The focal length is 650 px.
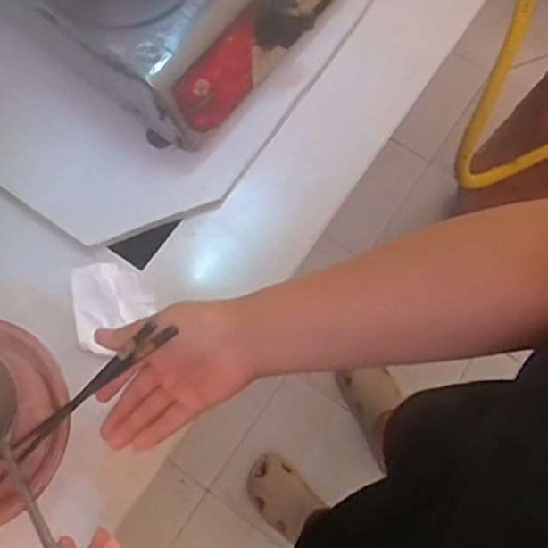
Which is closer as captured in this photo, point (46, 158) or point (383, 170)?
point (46, 158)

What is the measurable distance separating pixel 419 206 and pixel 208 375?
1.361 metres

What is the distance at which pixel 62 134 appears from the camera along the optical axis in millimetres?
643

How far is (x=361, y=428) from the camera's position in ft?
4.312

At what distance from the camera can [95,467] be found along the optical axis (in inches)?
22.05

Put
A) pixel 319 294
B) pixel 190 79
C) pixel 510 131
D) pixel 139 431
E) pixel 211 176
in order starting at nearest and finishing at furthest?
pixel 319 294
pixel 139 431
pixel 190 79
pixel 211 176
pixel 510 131

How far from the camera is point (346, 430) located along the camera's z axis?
51.80 inches

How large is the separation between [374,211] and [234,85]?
117.3 cm

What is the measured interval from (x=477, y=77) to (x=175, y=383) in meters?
1.506

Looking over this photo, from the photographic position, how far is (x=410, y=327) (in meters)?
0.428

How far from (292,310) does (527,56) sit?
1.659 meters

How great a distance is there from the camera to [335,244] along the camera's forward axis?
150.5cm

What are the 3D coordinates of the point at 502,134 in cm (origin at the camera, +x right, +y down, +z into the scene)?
(40.2, -25.2, 123.6)

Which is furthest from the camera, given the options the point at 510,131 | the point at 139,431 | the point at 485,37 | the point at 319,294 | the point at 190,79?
the point at 485,37

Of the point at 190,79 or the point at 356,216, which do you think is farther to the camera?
the point at 356,216

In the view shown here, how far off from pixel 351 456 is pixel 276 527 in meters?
0.201

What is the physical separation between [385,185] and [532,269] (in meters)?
1.337

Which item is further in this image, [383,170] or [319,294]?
[383,170]

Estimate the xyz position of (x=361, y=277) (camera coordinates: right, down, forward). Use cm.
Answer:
(5.3, 0.2, 42.9)

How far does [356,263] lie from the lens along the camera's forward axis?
431mm

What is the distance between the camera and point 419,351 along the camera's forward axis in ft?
1.418

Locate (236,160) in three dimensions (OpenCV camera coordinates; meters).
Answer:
(-0.038, -0.111, 0.631)

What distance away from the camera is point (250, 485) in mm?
1306
